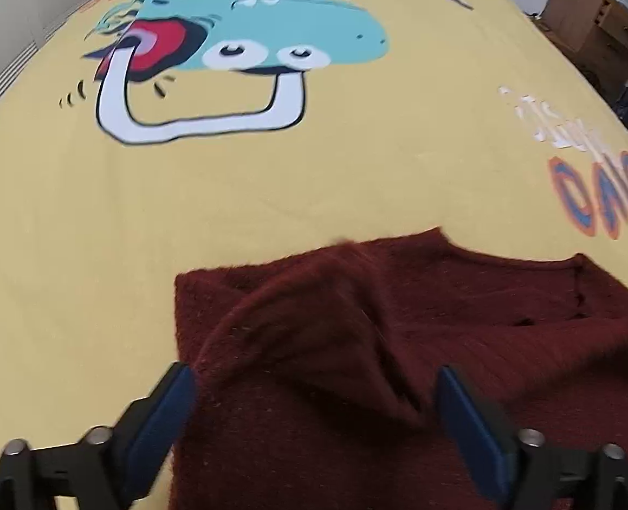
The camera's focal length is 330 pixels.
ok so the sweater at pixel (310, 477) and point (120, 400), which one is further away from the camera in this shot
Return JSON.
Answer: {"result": "point (120, 400)"}
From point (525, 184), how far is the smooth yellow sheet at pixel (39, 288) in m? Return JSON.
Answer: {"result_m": 0.486}
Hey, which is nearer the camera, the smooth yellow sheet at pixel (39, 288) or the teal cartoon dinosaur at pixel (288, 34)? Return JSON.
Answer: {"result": "smooth yellow sheet"}
